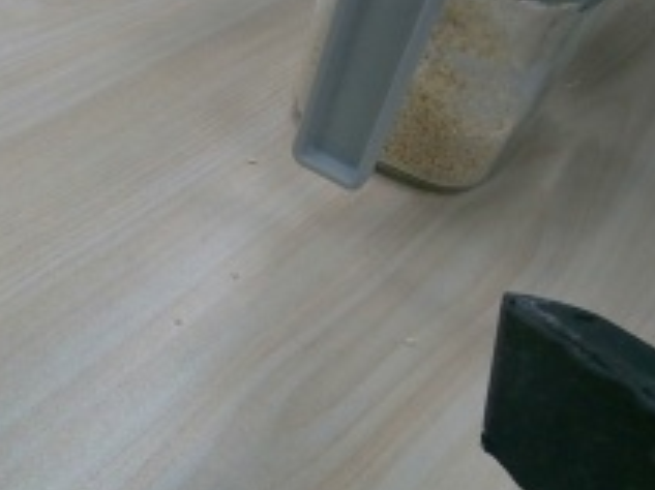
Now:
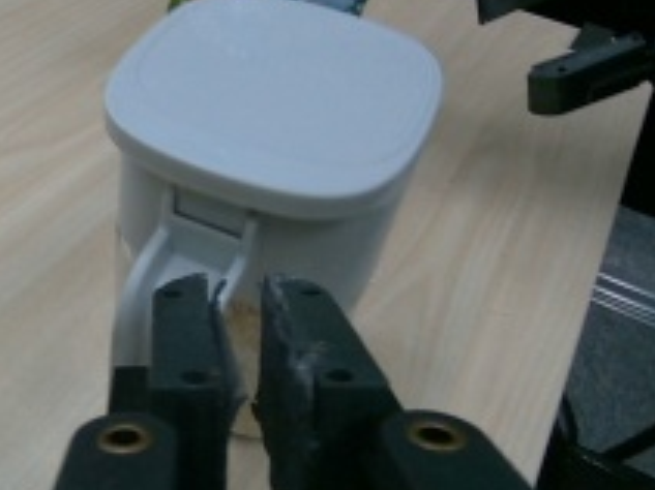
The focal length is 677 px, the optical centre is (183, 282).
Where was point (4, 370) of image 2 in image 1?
[180, 98]
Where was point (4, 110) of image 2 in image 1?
out of view
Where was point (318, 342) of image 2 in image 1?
on the gripper
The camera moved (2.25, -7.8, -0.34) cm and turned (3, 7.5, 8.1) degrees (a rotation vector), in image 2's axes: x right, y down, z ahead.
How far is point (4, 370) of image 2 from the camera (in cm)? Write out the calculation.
In image 1: (180, 98)
Lens distortion: small
Without the rotation = (180, 98) rotated by (-3, -7.5, -8.1) degrees = (68, 142)
Parallax in y = 142 - 370 = -228 px
Pixels from centre = 142 - 282 = -140 px
Depth = (focal length * move down - pixels from centre * move ahead) / parallax = (677 * (-7.8) - (-140) * (-0.34)) / (-228) = (-5280.6 - 47.6) / (-228) = -5328.2 / (-228) = 23.4 cm
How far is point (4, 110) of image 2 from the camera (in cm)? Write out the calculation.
In image 1: out of view, so can't triangulate
Depth: about 33.2 cm
